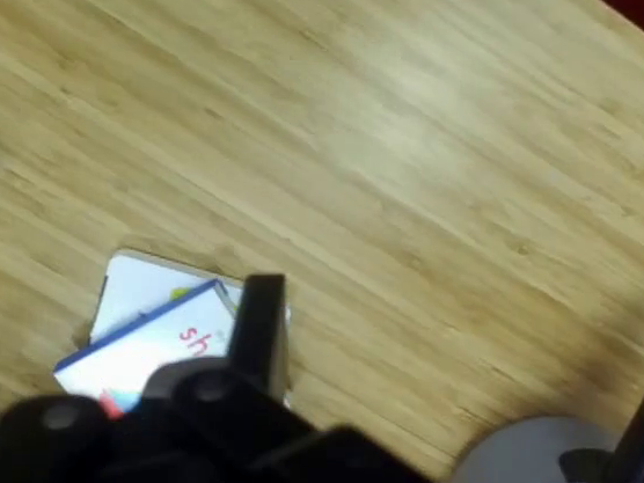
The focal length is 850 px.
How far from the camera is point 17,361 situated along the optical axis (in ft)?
1.64

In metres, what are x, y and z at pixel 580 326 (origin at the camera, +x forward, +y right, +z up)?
(0.485, 0.149, -0.049)

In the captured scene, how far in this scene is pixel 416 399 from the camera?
50.2 centimetres

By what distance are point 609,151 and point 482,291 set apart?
0.10m

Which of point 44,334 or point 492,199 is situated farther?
point 44,334

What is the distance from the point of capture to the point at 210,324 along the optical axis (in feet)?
1.51

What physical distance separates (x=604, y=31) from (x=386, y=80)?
115 mm

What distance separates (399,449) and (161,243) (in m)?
0.19

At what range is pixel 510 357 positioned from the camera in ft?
1.61

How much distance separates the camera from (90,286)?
483mm

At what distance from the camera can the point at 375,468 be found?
0.09 metres

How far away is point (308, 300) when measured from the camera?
48.2 centimetres

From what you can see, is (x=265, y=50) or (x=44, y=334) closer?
(x=265, y=50)

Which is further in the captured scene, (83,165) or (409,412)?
(409,412)

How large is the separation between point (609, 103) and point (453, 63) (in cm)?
8.7

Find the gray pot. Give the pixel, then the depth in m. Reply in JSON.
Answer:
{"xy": [512, 456], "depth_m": 0.469}

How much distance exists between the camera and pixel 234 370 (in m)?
0.12

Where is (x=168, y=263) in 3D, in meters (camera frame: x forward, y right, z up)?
(0.471, -0.083, -0.012)
